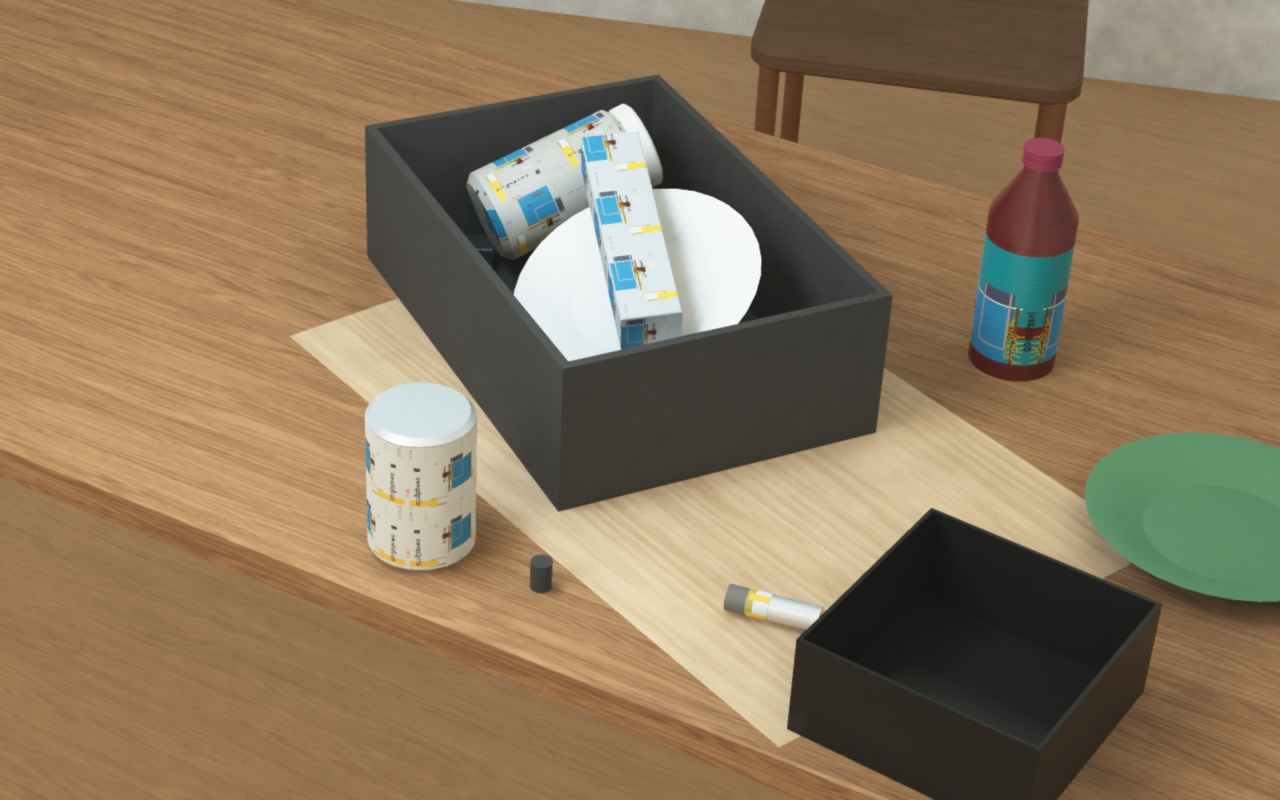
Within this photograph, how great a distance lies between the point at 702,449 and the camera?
1.72 m

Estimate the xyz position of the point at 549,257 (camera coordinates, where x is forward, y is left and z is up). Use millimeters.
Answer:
(1837, 69, 109)

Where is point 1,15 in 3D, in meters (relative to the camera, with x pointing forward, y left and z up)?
(2.317, 0.616, 0.371)

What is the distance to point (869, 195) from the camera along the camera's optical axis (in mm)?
2098

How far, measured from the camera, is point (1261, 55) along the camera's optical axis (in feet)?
13.51

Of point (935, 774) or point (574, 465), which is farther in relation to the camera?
point (574, 465)

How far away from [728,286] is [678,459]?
0.14 metres

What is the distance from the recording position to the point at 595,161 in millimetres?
1823

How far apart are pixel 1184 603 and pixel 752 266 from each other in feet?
1.30

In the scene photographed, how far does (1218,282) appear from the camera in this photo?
2001mm

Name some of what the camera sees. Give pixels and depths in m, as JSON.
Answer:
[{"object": "bin", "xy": [975, 658], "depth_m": 1.574}, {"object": "battery", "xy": [771, 607], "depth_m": 1.589}]

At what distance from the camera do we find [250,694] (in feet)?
9.03

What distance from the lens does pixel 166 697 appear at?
274.0 cm

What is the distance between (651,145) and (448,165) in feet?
0.56

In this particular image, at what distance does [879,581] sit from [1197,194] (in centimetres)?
246.6

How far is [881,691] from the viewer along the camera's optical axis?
1.45 m

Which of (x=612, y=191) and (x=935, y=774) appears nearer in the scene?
(x=935, y=774)

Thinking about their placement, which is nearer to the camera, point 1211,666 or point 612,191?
point 1211,666
